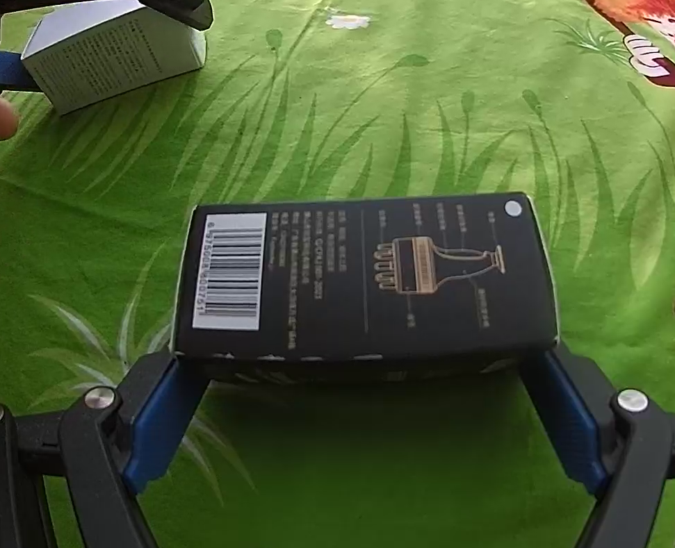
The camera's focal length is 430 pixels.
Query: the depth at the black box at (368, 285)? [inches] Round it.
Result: Approximately 4 inches
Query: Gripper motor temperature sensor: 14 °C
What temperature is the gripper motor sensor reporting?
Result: The gripper motor sensor reports 14 °C.
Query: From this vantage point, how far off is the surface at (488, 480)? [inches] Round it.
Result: Approximately 4 inches
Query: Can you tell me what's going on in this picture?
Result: A gripper with blue-padded jaws is at a dark printed box on a green, grass-patterned cloth, while a pale box sits near another dark tool at the upper left.
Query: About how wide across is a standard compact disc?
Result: A standard compact disc is about 12 centimetres across.
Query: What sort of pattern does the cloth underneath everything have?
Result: It is printed with grass blades and plants, plus a small white flower.
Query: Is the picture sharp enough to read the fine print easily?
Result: No, the image is a bit soft and the small print is blurry.
